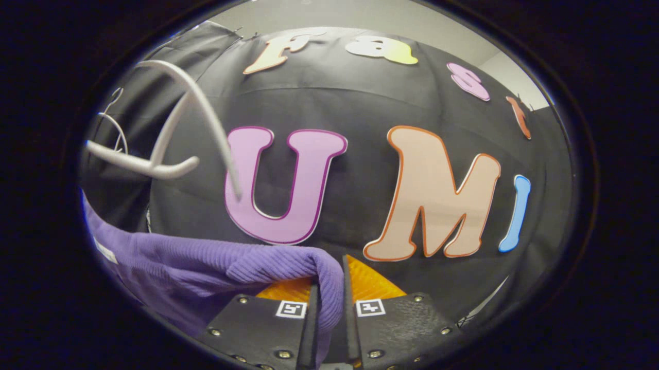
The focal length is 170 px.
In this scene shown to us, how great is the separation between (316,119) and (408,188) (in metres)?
0.24

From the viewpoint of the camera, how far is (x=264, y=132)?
0.34 m

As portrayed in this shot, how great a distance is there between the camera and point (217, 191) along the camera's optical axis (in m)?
0.36

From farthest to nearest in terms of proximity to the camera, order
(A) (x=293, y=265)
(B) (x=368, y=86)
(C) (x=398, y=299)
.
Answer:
(B) (x=368, y=86) > (A) (x=293, y=265) > (C) (x=398, y=299)

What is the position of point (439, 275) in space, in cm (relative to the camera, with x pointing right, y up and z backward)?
(26.8, -24.3, -28.7)

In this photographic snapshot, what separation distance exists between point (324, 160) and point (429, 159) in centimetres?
20.5

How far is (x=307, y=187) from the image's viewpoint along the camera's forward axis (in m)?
0.33

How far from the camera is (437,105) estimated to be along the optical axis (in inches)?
11.53

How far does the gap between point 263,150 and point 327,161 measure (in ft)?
0.52

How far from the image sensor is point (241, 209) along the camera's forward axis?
364 millimetres

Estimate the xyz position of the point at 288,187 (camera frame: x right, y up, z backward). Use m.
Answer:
(-0.090, 0.003, -0.340)

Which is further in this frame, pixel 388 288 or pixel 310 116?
pixel 310 116

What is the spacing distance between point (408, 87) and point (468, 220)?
0.39 meters

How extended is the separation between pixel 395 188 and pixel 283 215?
0.780 feet

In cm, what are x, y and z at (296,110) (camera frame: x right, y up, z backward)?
(-7.8, 20.5, -33.0)

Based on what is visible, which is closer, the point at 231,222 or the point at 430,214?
the point at 430,214

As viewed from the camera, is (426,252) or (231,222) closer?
(426,252)

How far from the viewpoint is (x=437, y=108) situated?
29.2cm

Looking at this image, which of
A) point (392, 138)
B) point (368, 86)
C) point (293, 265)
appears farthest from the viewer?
point (368, 86)

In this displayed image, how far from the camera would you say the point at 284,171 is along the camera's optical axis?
0.34m

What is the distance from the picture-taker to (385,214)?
0.978ft

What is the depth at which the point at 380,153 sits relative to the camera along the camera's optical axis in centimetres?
29.9
